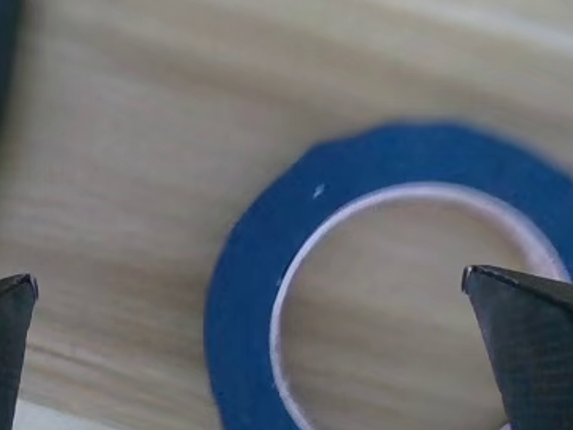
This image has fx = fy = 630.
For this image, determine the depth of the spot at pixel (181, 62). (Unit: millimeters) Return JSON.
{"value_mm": 182}
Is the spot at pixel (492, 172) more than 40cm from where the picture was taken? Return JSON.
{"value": false}
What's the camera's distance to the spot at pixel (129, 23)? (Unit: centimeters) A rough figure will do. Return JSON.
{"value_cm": 18}
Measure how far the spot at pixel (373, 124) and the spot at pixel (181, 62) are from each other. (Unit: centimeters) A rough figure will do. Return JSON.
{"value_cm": 6}
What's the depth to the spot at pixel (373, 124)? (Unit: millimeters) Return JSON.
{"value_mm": 191}
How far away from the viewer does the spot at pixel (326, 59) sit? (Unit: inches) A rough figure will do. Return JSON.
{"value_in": 7}
